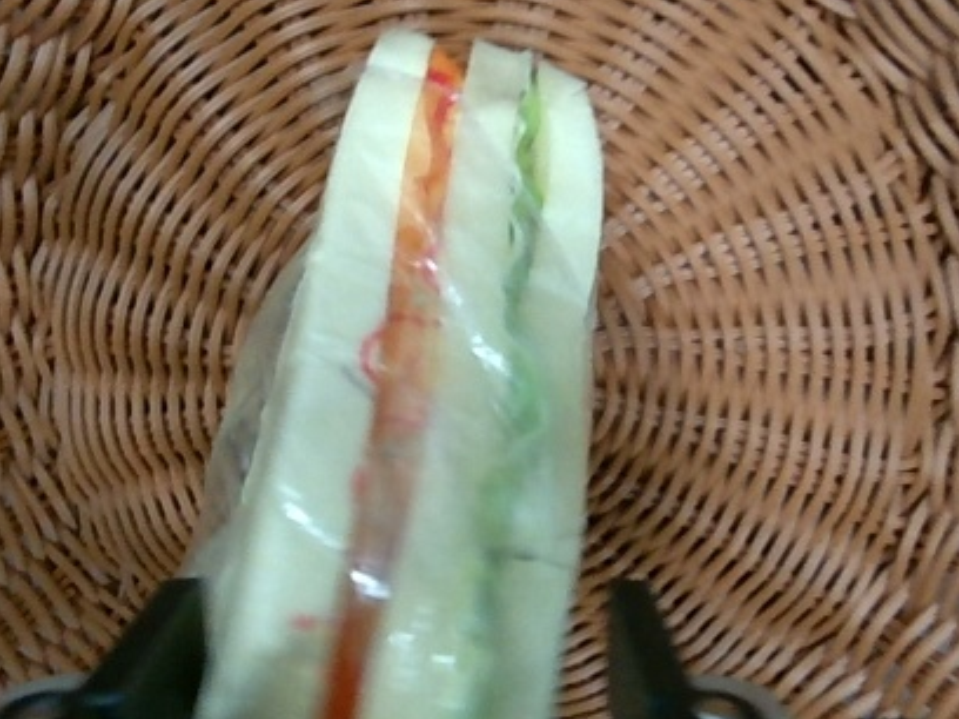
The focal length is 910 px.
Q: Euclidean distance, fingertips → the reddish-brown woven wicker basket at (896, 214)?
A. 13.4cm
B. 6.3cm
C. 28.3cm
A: A
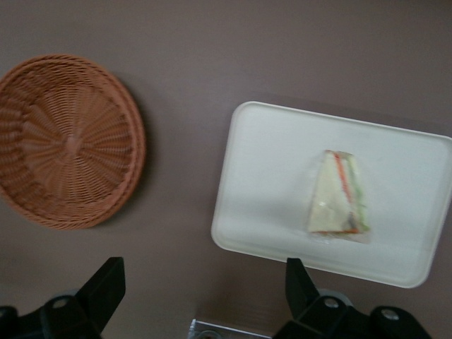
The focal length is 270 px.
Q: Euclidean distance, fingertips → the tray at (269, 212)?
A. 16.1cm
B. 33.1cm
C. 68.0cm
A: B
